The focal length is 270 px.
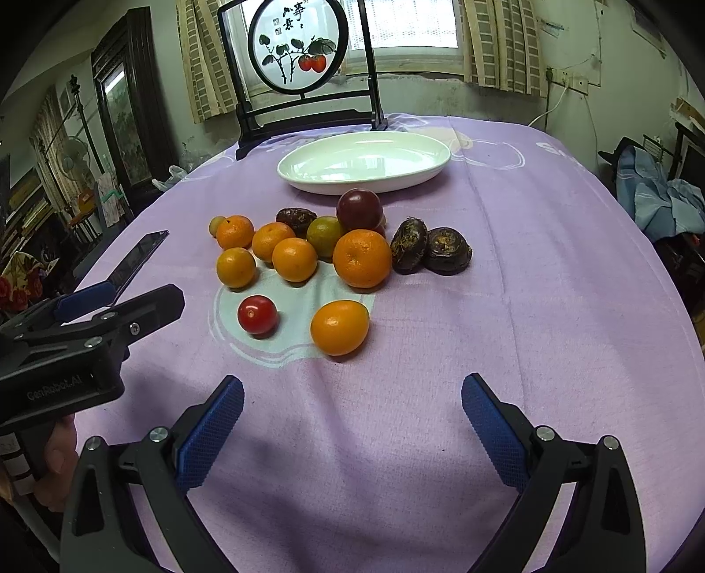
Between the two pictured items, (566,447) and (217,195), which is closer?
(566,447)

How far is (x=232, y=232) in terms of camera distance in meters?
0.268

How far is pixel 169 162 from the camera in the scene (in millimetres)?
1243

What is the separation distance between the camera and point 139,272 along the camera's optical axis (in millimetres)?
301

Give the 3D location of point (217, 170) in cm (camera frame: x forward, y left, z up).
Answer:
(52.3, 31.9, 30.3)

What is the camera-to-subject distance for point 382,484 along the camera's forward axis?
0.120m

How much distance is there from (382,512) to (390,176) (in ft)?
0.971

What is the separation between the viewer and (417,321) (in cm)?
18.8

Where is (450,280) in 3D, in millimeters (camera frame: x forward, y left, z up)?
(212, -79, 16)

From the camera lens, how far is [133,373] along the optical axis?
186 millimetres

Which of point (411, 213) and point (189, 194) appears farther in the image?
point (189, 194)

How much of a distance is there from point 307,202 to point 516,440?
33.6 cm

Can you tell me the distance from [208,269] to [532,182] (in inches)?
17.43

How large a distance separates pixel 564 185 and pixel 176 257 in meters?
0.570

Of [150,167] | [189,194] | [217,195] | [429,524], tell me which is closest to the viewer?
[429,524]

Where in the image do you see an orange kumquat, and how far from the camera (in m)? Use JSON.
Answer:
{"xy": [339, 327], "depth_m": 0.162}

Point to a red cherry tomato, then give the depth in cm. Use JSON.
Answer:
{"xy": [257, 314], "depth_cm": 18.4}

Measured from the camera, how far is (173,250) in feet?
1.035

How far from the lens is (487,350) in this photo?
164 millimetres
